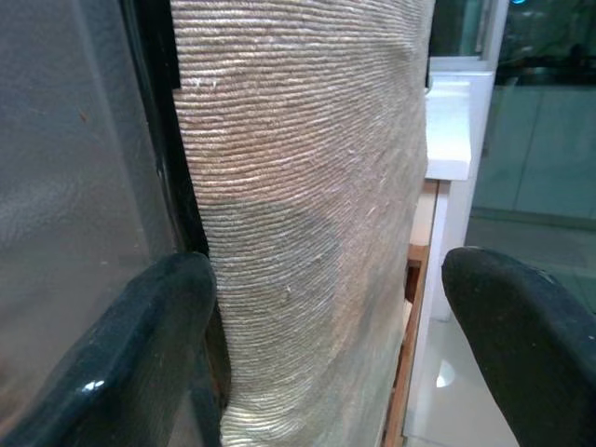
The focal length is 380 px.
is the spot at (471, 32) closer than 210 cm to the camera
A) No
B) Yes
B)
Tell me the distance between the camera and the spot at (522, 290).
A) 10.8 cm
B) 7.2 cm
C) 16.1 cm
B)
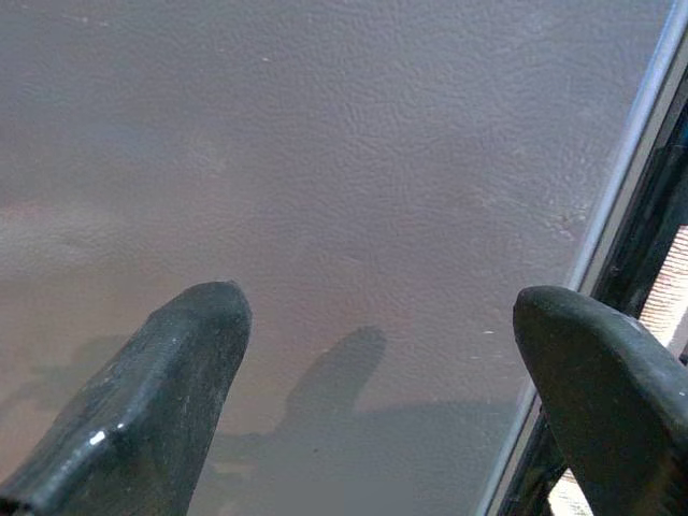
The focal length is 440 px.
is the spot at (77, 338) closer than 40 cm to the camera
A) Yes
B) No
A)
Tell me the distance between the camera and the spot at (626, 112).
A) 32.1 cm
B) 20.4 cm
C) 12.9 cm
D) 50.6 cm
C)
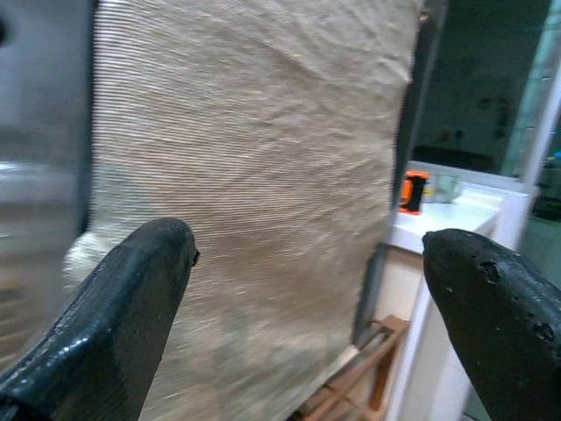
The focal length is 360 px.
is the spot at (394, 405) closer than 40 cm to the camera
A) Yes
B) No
B)
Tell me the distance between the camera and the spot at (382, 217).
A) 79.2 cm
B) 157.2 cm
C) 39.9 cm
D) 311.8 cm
C)
